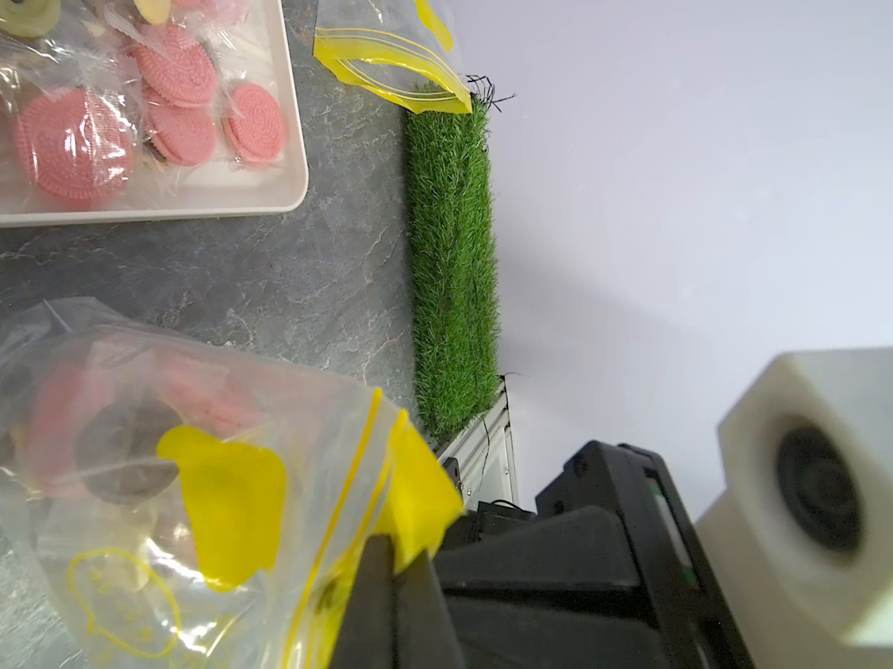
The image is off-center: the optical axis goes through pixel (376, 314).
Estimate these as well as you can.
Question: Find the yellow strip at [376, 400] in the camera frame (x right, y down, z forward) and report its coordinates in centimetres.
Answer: -0.2, 1.9, 10.0

